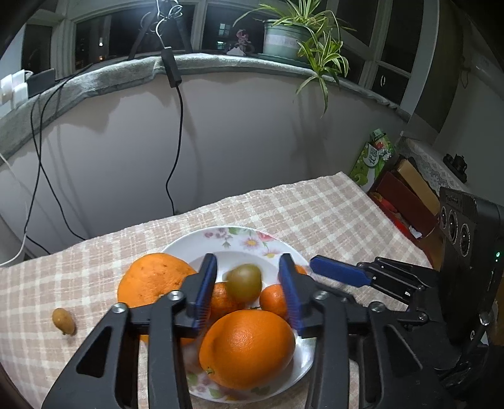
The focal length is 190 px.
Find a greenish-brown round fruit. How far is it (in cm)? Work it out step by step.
Position in the image: (244, 280)
Opposite edges: (225, 287), (261, 280)
Size in pixels = √((261 − 225)² + (287 − 280)²) = 37 px
Real size ≈ 2.9 cm
Depth = focal length × real size ÷ size in pixels = 190 × 2.9 ÷ 37 = 14.9 cm
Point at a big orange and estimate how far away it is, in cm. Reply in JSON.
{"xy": [154, 274], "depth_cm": 11.4}
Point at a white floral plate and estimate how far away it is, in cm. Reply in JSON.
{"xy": [235, 246], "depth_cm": 20.9}
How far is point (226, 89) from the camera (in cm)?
29.9
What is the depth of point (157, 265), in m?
0.12
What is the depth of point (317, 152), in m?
0.56
